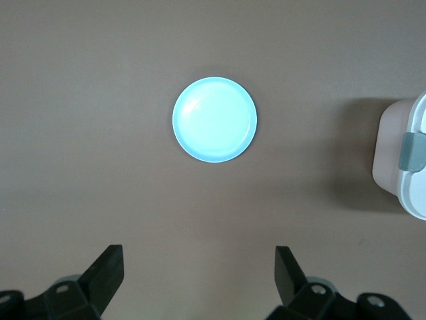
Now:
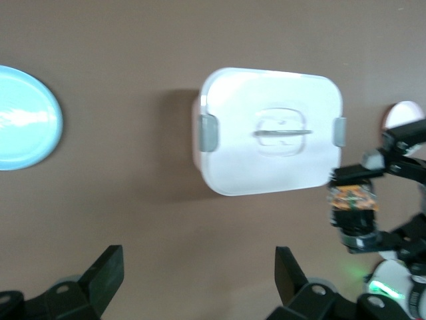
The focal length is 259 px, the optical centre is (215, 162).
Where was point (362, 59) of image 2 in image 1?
out of view
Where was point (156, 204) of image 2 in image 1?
[324, 209]
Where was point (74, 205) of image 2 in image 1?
[254, 197]
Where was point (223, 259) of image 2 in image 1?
[384, 279]
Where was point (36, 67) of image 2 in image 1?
[243, 76]
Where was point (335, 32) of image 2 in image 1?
out of view
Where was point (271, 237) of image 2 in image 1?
out of view
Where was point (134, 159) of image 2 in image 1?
[311, 163]
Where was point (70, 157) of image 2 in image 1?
[257, 156]
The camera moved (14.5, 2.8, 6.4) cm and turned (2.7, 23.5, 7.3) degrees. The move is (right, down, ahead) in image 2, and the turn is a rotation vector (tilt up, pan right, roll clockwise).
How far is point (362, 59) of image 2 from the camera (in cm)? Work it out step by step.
Match in image 1: out of view, so can't triangulate
Estimated depth ≈ 78.0 cm
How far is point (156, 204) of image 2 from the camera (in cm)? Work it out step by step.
Match in image 1: (324, 209)
Lens distortion: small
With the camera's turn undone = (324, 209) rotated by (-2.7, -23.5, -7.3) degrees = (218, 211)
Shift in x = 218 − 156 = 62 px
Pixels from centre = 218 − 215 = 3 px
Depth = (focal length × move right − pixels from centre × move ahead) / shift = (259 × 14.5 − 3 × 6.4) / 62 = (3755.5 − 19.2) / 62 = 3736.3 / 62 = 60.3 cm
